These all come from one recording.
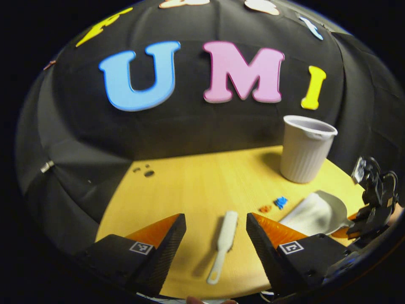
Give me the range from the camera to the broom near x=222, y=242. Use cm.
24.7

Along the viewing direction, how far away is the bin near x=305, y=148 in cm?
34.6

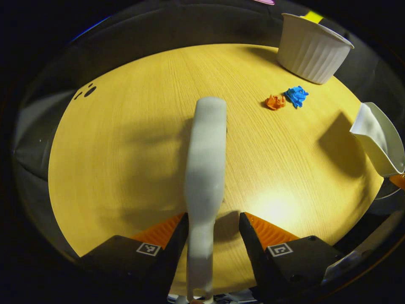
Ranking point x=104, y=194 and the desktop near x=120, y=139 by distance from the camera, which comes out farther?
desktop near x=120, y=139

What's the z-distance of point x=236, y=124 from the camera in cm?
19.2

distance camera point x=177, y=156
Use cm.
17.8

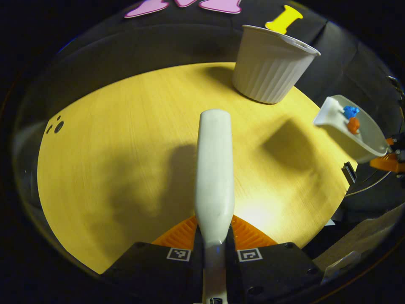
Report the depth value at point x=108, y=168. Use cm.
16.5

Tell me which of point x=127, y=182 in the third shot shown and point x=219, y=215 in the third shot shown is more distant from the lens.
point x=127, y=182 in the third shot shown

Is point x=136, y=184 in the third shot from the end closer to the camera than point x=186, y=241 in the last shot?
no

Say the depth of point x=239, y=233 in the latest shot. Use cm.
8.9

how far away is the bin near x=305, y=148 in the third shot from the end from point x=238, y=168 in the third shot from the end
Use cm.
30.2

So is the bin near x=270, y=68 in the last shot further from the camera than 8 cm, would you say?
yes

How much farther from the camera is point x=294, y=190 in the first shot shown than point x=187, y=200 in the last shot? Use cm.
25.3

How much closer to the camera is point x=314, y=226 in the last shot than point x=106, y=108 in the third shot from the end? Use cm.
26.4

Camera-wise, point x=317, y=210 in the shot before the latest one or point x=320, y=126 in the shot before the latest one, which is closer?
point x=317, y=210 in the shot before the latest one

